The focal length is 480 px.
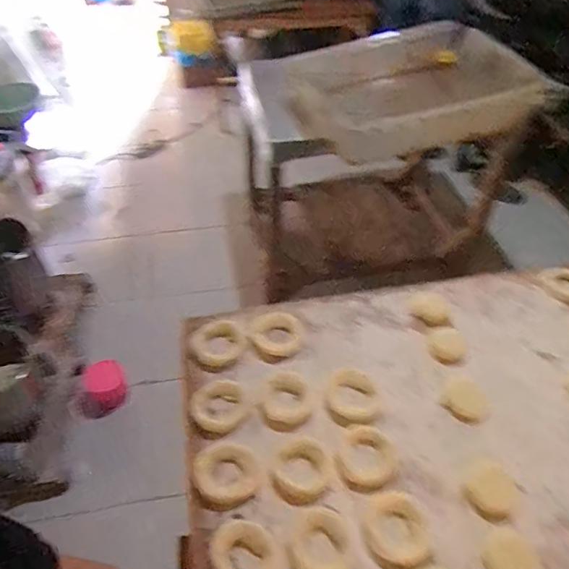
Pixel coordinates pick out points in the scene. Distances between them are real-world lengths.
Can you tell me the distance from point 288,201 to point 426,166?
62.3 cm

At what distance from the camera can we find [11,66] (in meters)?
2.345

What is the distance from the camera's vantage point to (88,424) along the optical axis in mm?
1581

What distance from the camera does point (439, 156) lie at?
2.134 metres

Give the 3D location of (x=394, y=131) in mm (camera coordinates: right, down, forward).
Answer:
(349, -484, 1533)

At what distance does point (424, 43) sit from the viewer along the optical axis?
167.1cm

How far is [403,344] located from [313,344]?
0.383 ft

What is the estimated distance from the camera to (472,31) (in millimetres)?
1627

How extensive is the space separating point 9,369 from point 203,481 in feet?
3.528

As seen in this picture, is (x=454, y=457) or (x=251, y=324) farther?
(x=251, y=324)

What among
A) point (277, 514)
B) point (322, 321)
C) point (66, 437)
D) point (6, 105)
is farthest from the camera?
point (6, 105)

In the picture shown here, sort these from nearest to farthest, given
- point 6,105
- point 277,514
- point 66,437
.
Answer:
point 277,514 < point 66,437 < point 6,105

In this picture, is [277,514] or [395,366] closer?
[277,514]

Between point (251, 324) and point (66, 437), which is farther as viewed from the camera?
point (66, 437)

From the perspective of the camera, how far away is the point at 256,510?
49.4 cm

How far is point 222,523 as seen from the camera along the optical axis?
0.485 metres

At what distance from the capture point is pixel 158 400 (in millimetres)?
1692

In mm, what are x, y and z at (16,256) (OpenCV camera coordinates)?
(-830, -87, 1487)

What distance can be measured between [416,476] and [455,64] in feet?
5.377

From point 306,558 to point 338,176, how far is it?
5.730 feet

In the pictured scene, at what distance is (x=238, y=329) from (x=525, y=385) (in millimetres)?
364

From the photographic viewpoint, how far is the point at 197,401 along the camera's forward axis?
1.867ft

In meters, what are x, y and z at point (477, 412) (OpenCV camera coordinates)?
(0.223, 0.148, 0.563)
